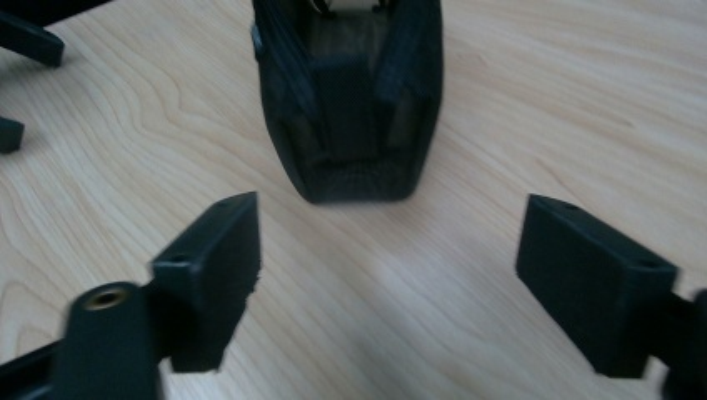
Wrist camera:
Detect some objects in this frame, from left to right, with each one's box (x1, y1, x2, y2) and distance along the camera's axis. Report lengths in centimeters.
black plastic part: [52, 283, 162, 400]; 6.2 cm
black plastic part: [148, 193, 260, 372]; 8.0 cm
black plastic part: [252, 0, 444, 203]; 12.6 cm
black plastic part: [517, 195, 707, 400]; 8.2 cm

